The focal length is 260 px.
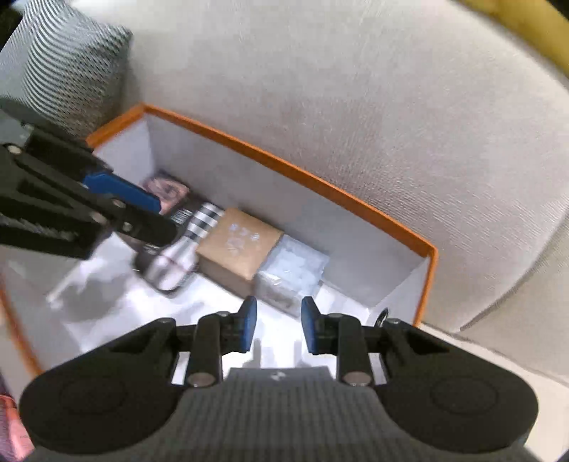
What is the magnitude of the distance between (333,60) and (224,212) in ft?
0.565

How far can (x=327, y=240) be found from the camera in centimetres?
22.5

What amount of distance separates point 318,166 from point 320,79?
0.074m

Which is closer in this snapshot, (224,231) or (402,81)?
(402,81)

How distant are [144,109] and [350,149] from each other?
226 millimetres

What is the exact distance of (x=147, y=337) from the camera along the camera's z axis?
2.87 inches

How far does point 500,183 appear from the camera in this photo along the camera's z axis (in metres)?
0.150

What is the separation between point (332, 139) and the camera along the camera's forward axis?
0.197 metres

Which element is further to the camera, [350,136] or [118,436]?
[350,136]

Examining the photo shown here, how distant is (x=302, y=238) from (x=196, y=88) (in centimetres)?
18.4

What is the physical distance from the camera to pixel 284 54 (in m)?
0.175

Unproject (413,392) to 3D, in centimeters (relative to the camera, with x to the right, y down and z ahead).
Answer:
(2.9, 3.4, 4.9)

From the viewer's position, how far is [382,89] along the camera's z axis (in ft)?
0.528

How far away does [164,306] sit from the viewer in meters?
0.244

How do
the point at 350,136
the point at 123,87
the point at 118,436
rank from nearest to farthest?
1. the point at 118,436
2. the point at 350,136
3. the point at 123,87

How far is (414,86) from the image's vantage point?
0.490 ft

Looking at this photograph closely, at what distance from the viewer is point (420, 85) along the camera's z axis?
0.483 ft

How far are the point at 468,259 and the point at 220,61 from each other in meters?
0.286

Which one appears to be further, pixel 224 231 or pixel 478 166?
pixel 224 231

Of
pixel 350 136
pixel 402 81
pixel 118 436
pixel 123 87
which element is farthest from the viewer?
pixel 123 87

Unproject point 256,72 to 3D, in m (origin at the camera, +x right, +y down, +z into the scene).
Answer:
(-0.027, -0.146, 0.191)

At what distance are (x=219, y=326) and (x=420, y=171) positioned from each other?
17.6cm

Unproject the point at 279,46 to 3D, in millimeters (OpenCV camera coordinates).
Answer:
(-7, -161, 172)
